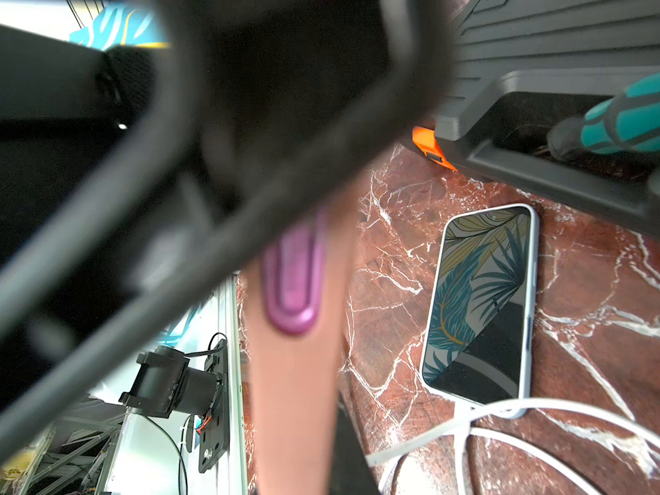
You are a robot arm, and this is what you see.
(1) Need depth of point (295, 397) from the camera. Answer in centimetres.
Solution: Roughly 3.9 cm from the viewpoint.
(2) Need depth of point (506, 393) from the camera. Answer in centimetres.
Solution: Roughly 19.6 cm from the viewpoint.
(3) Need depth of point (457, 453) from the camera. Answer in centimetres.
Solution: Roughly 20.2 cm from the viewpoint.
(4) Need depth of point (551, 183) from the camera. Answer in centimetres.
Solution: Roughly 18.8 cm from the viewpoint.
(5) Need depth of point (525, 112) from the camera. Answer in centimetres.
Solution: Roughly 21.2 cm from the viewpoint.
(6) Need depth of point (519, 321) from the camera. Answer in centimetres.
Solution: Roughly 20.7 cm from the viewpoint.
